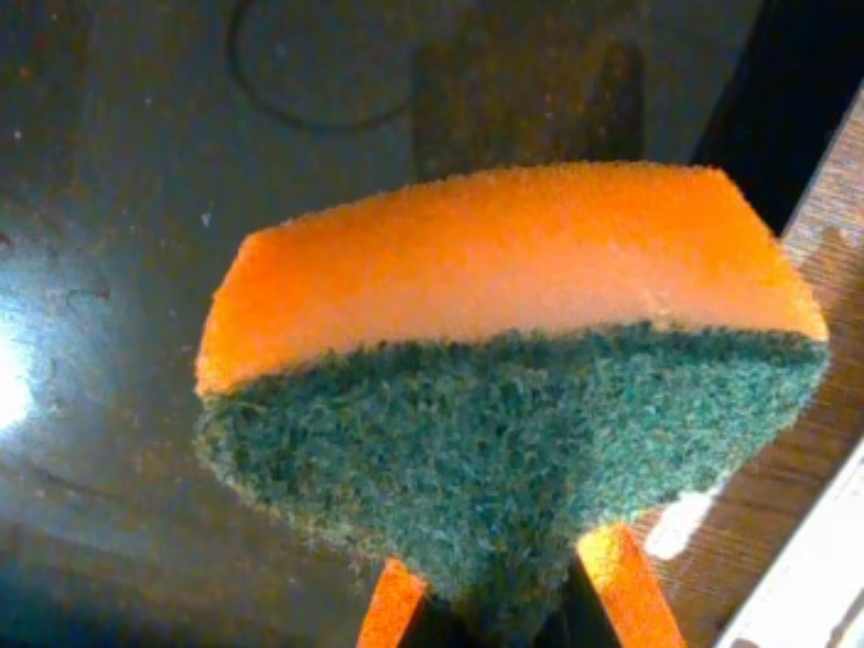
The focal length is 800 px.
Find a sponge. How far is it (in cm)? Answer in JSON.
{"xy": [511, 347], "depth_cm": 6.1}
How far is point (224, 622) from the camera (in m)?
0.238
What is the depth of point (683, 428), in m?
0.070
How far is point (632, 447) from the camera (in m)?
0.070
